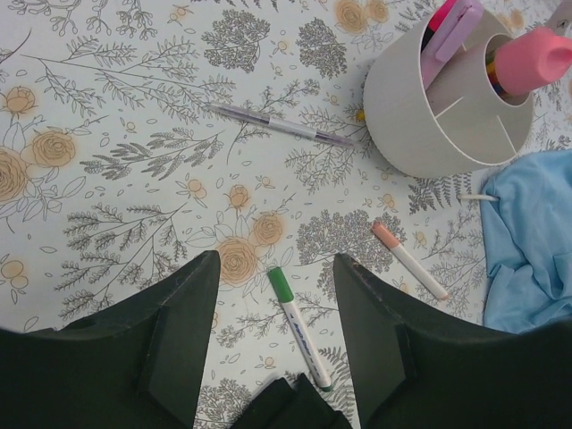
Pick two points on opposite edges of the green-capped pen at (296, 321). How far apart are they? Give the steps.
Actual size ≈ 12.1 cm
Edges: (273, 269), (328, 391)
Apparent size = √((328 − 273)² + (391 − 269)²) = 134 px
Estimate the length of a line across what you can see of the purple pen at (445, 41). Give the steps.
Actual size ≈ 2.2 cm
Edges: (435, 34), (458, 49)
Apparent size = √((458 − 435)² + (49 − 34)²) = 27 px
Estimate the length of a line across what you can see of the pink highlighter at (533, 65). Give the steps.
Actual size ≈ 3.9 cm
Edges: (519, 37), (543, 85)
Apparent size = √((543 − 519)² + (85 − 37)²) = 54 px
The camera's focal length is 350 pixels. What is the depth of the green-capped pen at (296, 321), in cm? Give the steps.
Distance from the camera = focal length × actual size / apparent size = 350 × 12.1 / 134 = 31.6 cm
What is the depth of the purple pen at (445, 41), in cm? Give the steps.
Distance from the camera = focal length × actual size / apparent size = 350 × 2.2 / 27 = 28.5 cm
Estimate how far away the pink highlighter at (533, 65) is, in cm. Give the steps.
Distance from the camera = focal length × actual size / apparent size = 350 × 3.9 / 54 = 25.3 cm
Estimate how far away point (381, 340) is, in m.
0.082
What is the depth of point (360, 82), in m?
0.372
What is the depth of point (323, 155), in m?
0.345
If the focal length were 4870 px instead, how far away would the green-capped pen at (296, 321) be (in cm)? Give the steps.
Distance from the camera = focal length × actual size / apparent size = 4870 × 12.1 / 134 = 439.8 cm
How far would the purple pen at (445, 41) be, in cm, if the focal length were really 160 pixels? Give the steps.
Distance from the camera = focal length × actual size / apparent size = 160 × 2.2 / 27 = 13.0 cm
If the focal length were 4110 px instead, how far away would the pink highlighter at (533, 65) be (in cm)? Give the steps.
Distance from the camera = focal length × actual size / apparent size = 4110 × 3.9 / 54 = 296.8 cm
